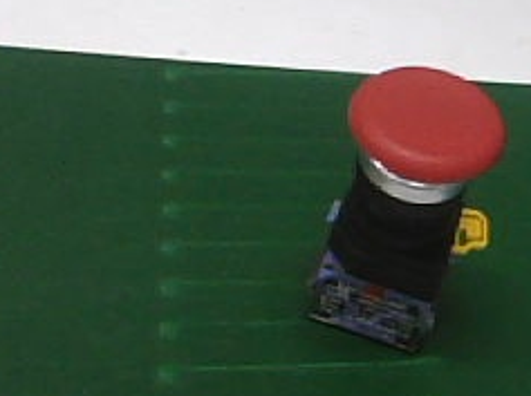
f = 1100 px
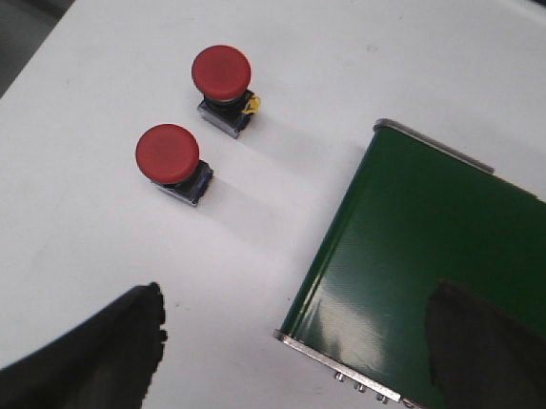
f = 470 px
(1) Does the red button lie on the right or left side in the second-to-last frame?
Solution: right
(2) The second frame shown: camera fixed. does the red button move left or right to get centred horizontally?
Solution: right
